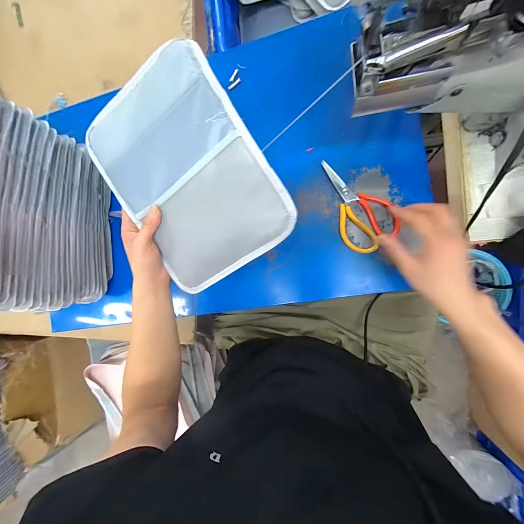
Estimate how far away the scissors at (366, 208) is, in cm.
44.1
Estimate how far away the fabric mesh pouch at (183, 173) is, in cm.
35.1
